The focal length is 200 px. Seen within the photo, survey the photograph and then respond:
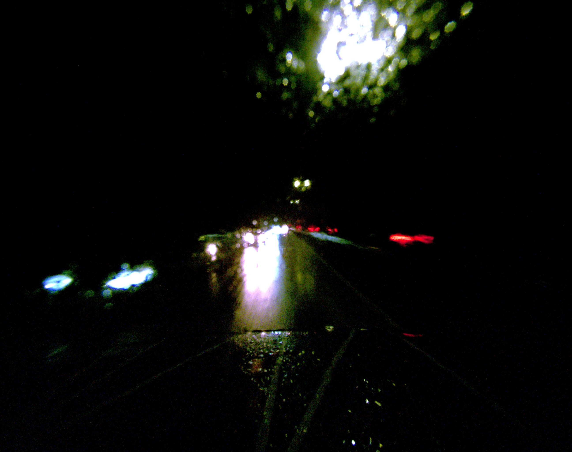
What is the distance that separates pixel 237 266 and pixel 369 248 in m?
5.55

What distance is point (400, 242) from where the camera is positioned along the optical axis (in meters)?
10.6

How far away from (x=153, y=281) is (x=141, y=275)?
0.26 metres

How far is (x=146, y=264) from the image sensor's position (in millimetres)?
4476

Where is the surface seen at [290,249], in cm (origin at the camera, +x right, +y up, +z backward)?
(22, -149, -1405)

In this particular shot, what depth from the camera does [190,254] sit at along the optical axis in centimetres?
587

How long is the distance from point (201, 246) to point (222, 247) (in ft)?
37.8

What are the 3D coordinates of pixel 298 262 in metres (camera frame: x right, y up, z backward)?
(0.55, -1.56, -9.31)

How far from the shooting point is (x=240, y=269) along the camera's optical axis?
8238mm

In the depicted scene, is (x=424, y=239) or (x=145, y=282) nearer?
(x=145, y=282)

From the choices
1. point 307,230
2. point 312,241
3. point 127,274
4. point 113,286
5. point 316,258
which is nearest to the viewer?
point 113,286

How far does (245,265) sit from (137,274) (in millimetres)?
5009

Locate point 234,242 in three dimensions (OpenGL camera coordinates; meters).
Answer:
(-6.36, -1.64, -24.13)

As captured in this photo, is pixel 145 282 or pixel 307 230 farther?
pixel 307 230

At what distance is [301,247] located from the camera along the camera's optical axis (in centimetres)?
1530

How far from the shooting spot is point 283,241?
2261cm

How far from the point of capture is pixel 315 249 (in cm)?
1380

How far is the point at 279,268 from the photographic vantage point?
800 cm

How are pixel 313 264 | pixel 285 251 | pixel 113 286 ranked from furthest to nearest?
pixel 285 251
pixel 313 264
pixel 113 286

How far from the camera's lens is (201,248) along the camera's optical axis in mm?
6777

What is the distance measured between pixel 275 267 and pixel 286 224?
60.7 m

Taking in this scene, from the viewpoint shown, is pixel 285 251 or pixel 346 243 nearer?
pixel 346 243

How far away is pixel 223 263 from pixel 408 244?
8.89 metres
